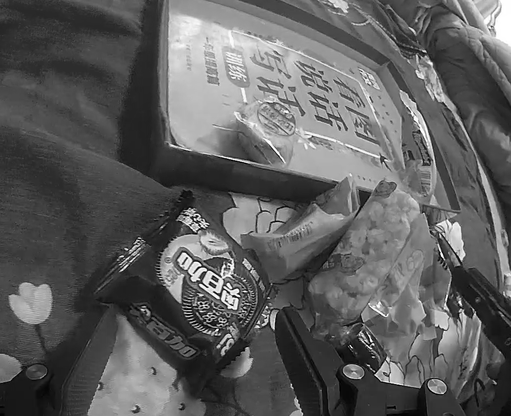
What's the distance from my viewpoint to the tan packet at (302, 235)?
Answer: about 153 millimetres
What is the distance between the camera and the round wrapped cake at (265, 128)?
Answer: about 171 millimetres
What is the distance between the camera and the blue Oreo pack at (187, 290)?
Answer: about 110 millimetres
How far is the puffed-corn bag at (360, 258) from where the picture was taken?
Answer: about 146 millimetres
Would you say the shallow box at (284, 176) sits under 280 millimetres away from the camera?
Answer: yes
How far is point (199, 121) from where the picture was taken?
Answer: about 177 millimetres
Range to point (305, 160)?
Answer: about 212 millimetres
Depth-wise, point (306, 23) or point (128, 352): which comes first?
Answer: point (128, 352)
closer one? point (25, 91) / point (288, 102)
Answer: point (25, 91)
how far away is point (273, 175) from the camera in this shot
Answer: about 155 millimetres
